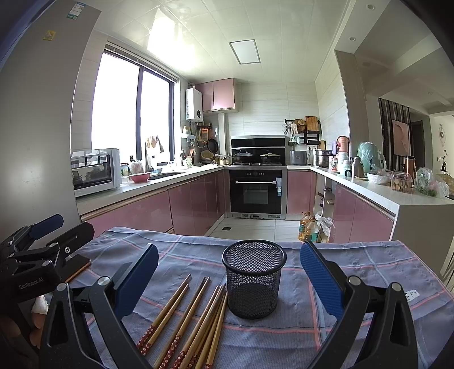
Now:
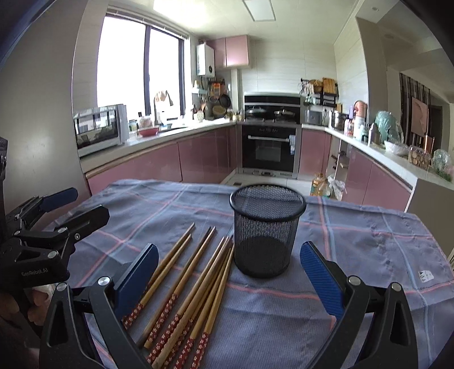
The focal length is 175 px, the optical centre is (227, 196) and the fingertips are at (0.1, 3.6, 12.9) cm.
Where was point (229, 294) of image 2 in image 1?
[226, 333]
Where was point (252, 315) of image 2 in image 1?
[247, 349]
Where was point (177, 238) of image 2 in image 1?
[175, 287]
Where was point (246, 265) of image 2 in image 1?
[238, 309]
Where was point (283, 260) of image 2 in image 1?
[271, 302]
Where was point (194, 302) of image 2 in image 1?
[196, 341]
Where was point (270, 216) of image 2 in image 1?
[256, 269]
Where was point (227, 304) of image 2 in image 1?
[224, 342]
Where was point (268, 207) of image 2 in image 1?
[254, 260]
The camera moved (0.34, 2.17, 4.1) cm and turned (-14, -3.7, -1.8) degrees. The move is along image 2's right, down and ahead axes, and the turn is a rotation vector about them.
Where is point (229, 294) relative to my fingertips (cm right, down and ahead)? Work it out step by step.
In image 1: (226, 333)
Lens distortion: too large to triangulate
Depth by eye ≈ 18.5 cm
Right of the camera ≈ 0.2 cm
Down from the camera ≈ 11.7 cm
From the fingertips = (right, down, depth) - fingertips = (0.2, 11.7, 18.5) - (0.1, 3.6, 12.9) = (0.1, 8.1, 5.6) cm
If I closed now, would that point be between the fingertips? no
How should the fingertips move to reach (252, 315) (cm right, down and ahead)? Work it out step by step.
In image 1: (247, 349)
Lens distortion: too large to triangulate
Depth by eye ≈ 15.6 cm
Right of the camera ≈ 2.7 cm
Down from the camera ≈ 12.9 cm
From the fingertips = (right, down, depth) - fingertips = (2.7, 12.9, 15.6) - (0.1, 3.6, 12.9) = (2.6, 9.3, 2.7) cm
If I closed now, would that point be between the fingertips? no
